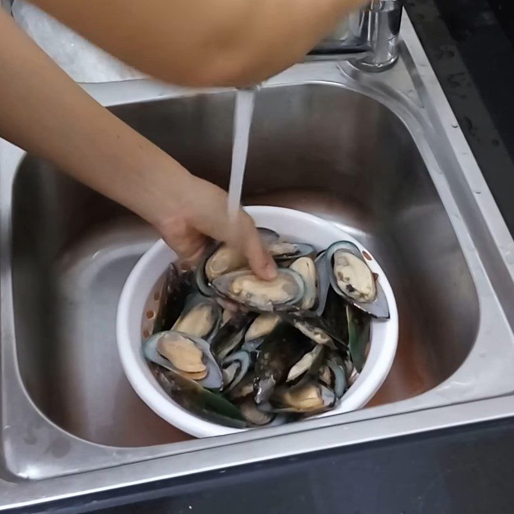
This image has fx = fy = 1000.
In the real world, how wide is the sink basin at 279,173? Roughly is fine.
44 cm
What is the true length of the open mussel shell at 261,290, not its size in pixels? Roughly is fine.
8 cm
Okay, the open mussel shell at 261,290 versus the sink basin at 279,173: which one's closer to the camera?
The open mussel shell
